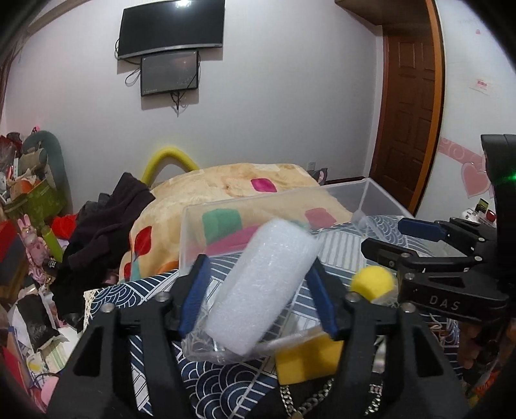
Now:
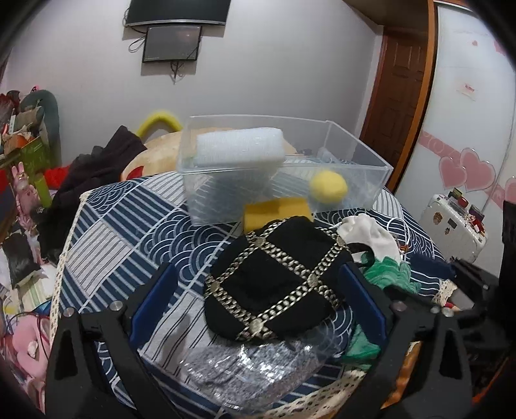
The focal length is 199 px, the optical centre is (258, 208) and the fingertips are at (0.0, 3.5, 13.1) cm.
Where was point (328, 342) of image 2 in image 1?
out of view
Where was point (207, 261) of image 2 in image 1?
[239, 402]
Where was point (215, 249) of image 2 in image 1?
[246, 390]
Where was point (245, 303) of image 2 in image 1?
out of view
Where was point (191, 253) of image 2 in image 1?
[220, 395]
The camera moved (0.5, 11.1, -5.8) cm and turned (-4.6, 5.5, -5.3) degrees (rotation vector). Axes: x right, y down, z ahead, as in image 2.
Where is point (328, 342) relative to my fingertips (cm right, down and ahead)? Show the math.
Same point in image 1: out of view, so can't triangulate
Estimated depth ≈ 12.1 cm
Right of the camera ≈ 5.4 cm
Down from the camera ≈ 10.4 cm
Offset = (right, down, depth) - fingertips = (5.4, 10.4, 12.1) - (0.0, 3.5, 13.1) = (5.4, 6.9, -1.0) cm
Between the fingers? no
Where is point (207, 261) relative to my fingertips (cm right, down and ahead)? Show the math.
Same point in image 1: (239, 402)
Lens distortion: too large to triangulate
Estimated depth ≈ 17.9 cm
Right of the camera ≈ -4.8 cm
Down from the camera ≈ 5.1 cm
Offset = (right, down, depth) - fingertips = (-4.8, 5.1, 17.9) - (0.0, 3.5, 13.1) = (-4.8, 1.6, 4.8) cm
Between the fingers? no
